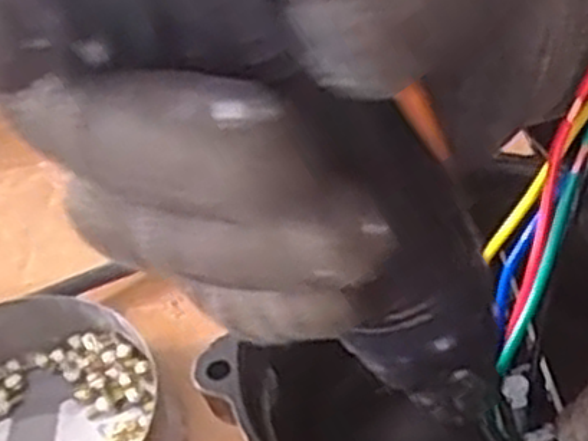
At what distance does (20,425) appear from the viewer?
14.38 inches

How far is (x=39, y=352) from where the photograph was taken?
38.3 cm

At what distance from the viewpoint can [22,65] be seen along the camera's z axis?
6.24 inches

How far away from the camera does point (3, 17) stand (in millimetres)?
155

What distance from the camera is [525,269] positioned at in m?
0.263

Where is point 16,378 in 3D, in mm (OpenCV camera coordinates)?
(-98, 59, 381)

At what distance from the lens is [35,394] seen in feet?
1.236

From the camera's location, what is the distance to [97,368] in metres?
0.368

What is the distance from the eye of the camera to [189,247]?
18.2 cm

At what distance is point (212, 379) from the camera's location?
25.8 cm
